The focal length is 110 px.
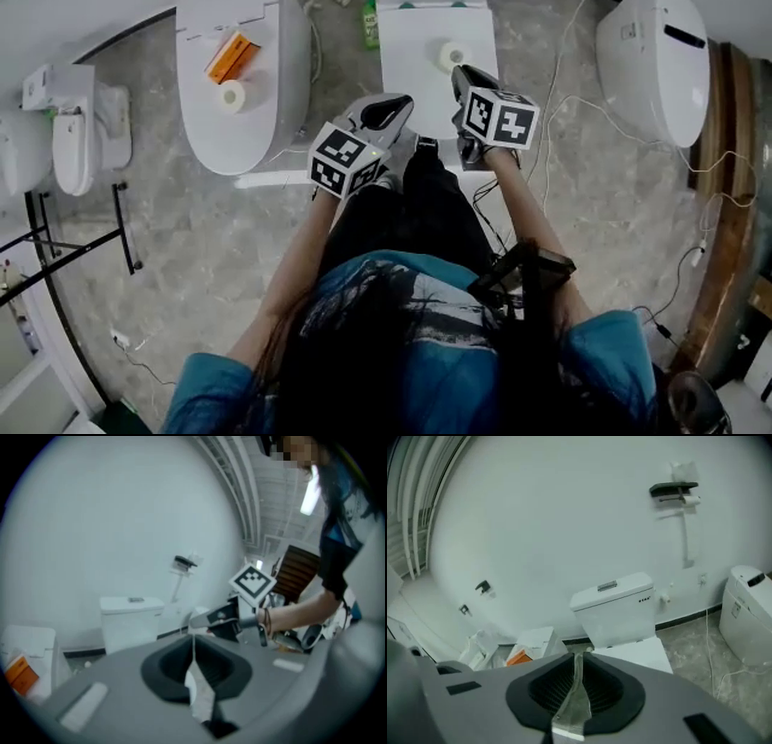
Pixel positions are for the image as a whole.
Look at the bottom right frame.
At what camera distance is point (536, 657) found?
57.3 cm

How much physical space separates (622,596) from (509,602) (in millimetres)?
1139

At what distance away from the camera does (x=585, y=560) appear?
0.714 m

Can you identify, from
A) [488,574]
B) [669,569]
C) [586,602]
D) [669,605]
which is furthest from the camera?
[488,574]

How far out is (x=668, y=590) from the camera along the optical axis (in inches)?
26.74

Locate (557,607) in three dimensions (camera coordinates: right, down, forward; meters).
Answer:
(-0.198, 0.164, 0.958)

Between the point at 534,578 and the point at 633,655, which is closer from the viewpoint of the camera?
the point at 633,655

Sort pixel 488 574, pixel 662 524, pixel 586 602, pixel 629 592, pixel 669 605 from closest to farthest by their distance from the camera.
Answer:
1. pixel 629 592
2. pixel 586 602
3. pixel 662 524
4. pixel 669 605
5. pixel 488 574

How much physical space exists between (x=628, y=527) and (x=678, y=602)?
0.713 metres

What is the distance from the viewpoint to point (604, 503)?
20.72 inches

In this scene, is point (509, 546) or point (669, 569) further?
point (509, 546)

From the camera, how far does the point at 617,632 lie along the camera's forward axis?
1.640 ft

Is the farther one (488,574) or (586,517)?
(488,574)

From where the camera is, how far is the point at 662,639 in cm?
76.0

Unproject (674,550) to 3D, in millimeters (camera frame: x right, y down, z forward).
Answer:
(603, -266, 549)

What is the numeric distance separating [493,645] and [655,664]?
5.660ft

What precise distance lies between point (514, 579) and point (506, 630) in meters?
0.976

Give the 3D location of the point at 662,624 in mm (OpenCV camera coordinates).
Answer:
(777, 305, 819)

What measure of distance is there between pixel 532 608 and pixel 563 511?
881 mm

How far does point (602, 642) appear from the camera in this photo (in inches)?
21.66

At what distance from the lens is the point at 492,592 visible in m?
1.026

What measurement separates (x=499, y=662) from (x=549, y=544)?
67.93 inches

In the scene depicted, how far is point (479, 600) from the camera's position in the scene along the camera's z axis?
3.807ft
